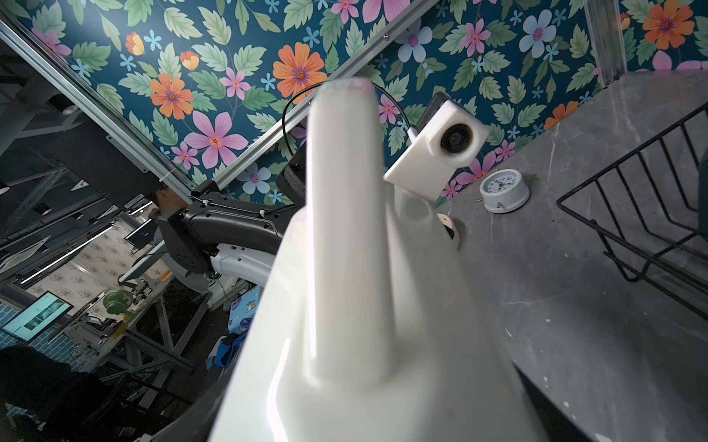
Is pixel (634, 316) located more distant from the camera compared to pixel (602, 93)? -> no
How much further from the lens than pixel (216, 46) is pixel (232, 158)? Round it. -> 9 cm
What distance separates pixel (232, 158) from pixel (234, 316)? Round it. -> 48 cm
